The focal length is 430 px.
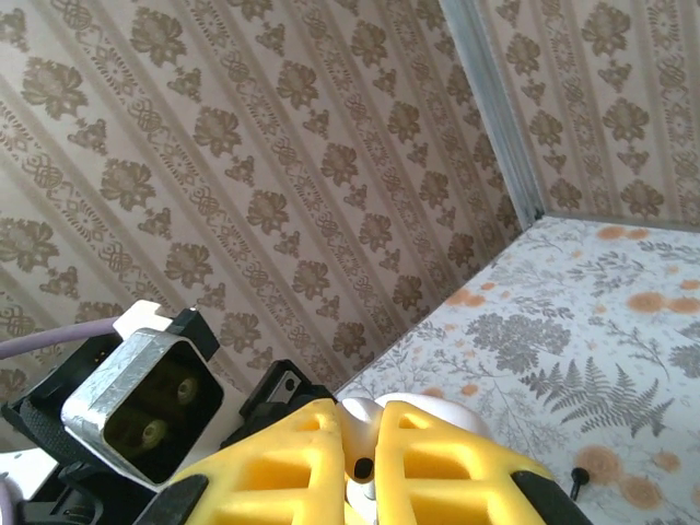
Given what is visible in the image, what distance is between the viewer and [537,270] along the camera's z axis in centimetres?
70.0

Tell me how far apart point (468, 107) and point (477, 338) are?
1.405 ft

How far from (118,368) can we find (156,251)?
1.627 ft

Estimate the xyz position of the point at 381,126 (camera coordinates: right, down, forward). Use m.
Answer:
(0.047, -0.228, 0.718)

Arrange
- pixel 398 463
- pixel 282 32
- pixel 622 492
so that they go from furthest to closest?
pixel 282 32 > pixel 622 492 > pixel 398 463

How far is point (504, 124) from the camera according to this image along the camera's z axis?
0.805m

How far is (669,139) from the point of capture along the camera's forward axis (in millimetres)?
599

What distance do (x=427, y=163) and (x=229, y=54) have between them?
372 millimetres

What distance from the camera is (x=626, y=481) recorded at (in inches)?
15.28

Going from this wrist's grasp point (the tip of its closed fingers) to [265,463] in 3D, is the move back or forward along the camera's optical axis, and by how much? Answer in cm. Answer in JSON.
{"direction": "back", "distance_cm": 2.2}

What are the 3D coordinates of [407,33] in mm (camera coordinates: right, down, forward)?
(90, -381, 706)

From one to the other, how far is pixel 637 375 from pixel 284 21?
0.649m

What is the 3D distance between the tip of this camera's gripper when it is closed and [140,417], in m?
0.087

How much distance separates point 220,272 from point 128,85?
27.9 cm

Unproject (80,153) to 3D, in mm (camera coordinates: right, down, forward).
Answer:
(-348, -138, 539)

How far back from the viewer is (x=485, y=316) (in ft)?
2.199

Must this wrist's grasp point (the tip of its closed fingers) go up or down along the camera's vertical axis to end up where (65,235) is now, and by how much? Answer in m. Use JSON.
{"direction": "up", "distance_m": 0.070}

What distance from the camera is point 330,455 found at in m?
0.068

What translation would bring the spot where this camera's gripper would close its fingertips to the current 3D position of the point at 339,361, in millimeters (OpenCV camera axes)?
(-26, 142, 673)

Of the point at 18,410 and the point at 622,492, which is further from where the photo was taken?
the point at 622,492

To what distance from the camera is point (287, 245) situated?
685 mm

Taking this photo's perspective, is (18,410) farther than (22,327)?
No

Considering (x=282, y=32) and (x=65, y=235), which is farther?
(x=282, y=32)

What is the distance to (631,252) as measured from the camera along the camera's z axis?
2.064 feet

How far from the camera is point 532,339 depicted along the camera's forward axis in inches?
23.04

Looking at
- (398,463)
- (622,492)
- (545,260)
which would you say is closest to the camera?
(398,463)

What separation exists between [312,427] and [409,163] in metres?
0.714
